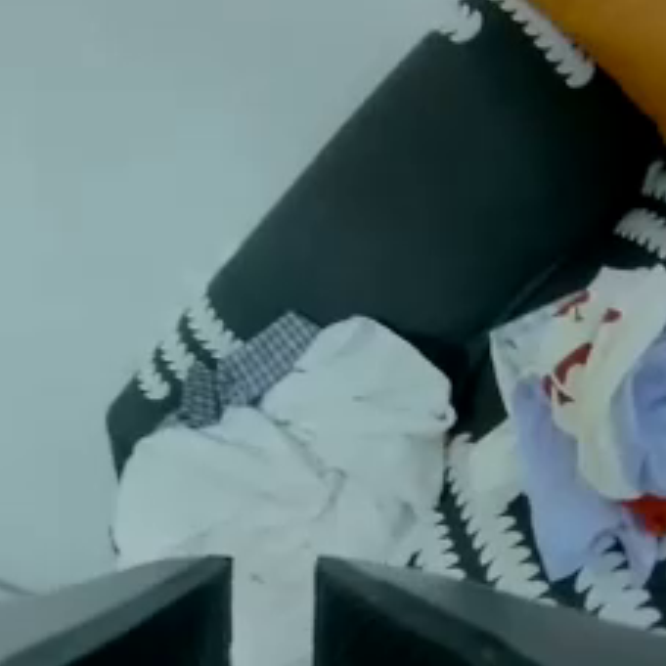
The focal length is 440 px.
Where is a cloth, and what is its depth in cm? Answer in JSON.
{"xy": [265, 356], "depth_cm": 47.5}
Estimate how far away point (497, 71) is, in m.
0.371
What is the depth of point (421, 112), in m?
0.403
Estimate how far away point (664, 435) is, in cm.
22.1
